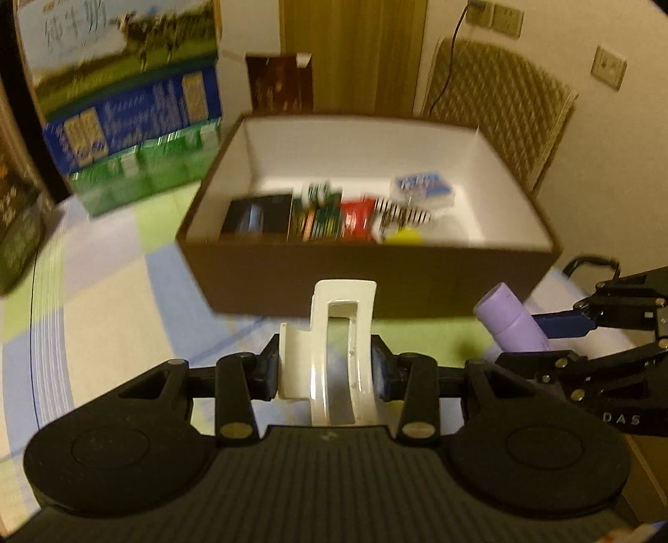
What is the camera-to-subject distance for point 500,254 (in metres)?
0.23

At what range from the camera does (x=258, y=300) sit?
28.6 centimetres

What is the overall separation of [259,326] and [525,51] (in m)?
0.88

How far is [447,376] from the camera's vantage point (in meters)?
0.09

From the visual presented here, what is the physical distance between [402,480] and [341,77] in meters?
0.83

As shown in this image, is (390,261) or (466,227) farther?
(466,227)

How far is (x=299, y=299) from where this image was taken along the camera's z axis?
283 mm

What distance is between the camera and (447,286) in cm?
26.5

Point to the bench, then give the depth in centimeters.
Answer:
(104, 271), 34.8 centimeters

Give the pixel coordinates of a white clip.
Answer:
(334, 351)

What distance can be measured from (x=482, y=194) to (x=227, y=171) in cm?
33.8

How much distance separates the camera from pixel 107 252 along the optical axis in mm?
369

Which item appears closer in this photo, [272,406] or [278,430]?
[278,430]

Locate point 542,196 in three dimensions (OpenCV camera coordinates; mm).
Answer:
(620, -204, 728)

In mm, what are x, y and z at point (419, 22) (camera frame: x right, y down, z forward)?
(278, -739, 697)

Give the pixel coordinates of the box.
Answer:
(376, 284)

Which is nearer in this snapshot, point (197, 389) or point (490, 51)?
point (197, 389)

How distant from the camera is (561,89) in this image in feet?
1.60

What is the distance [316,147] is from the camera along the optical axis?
16.53 inches

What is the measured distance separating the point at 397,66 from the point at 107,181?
32.42 inches
